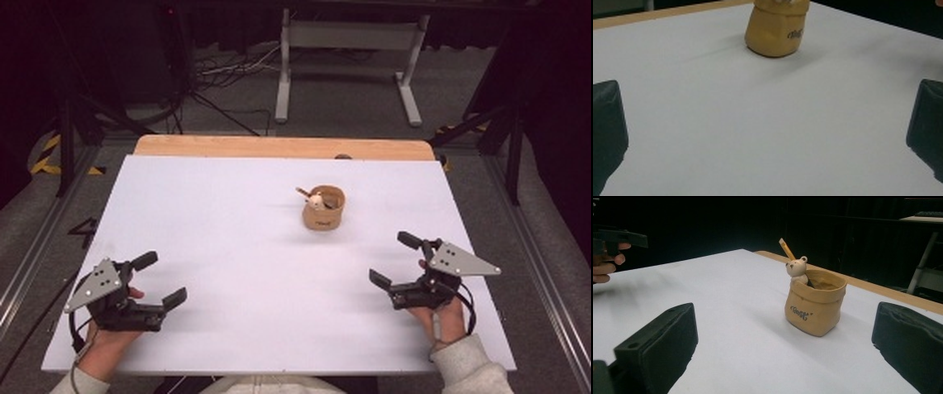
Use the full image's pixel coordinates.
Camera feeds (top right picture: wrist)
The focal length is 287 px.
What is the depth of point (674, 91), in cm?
30.0
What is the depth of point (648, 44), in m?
0.391
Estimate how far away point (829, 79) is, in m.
0.362
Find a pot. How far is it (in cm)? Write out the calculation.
Location: (777, 20)
Opposite edges: (768, 57), (782, 1)
Size in the image = sqrt((782 - 768)^2 + (57 - 1)^2) = 58 px
Physical size: about 7.5 cm
Distance from the camera = focal length * physical size / size in the image = 287 * 7.5 / 58 = 37.1 cm
